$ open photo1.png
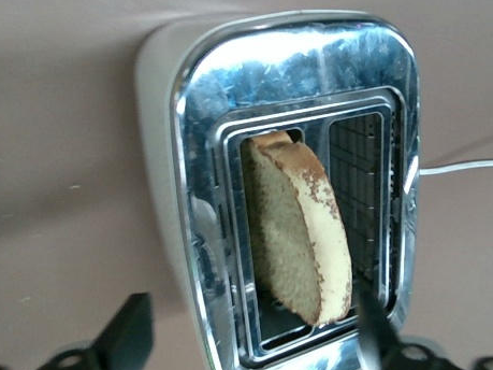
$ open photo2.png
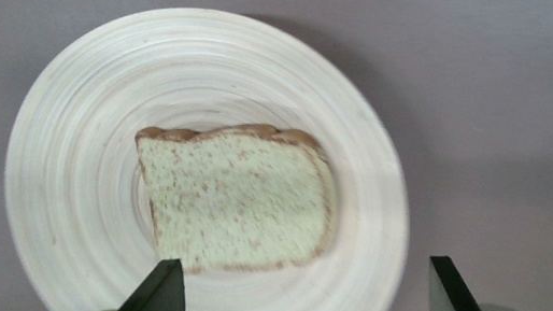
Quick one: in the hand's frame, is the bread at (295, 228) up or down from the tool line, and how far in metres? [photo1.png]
Up: 0.021 meters
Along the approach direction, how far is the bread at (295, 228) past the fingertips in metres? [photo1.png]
About 0.034 meters
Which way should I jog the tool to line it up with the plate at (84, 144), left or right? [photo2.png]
Left
